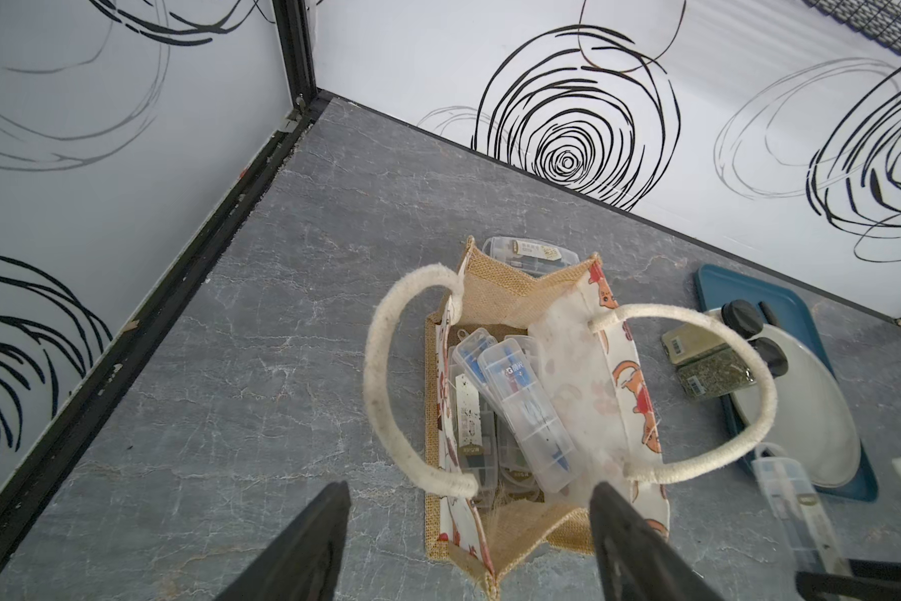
What's the spacing between the jaw tips and the canvas bag located at <565, 308>?
Answer: 256 mm
